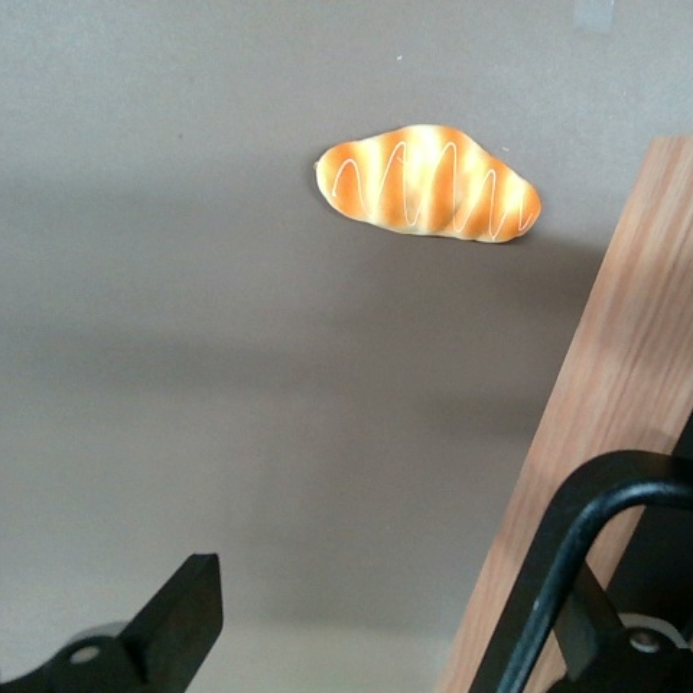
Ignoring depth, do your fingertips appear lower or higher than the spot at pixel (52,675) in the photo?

higher

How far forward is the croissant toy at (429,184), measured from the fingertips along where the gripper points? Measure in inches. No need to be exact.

7 inches

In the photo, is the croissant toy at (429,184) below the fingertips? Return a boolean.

false

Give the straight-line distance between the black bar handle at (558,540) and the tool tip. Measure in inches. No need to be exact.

2 inches

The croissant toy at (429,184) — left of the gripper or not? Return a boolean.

false

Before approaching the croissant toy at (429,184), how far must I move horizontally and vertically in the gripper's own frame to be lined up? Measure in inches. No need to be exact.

right by 1 inch and up by 5 inches

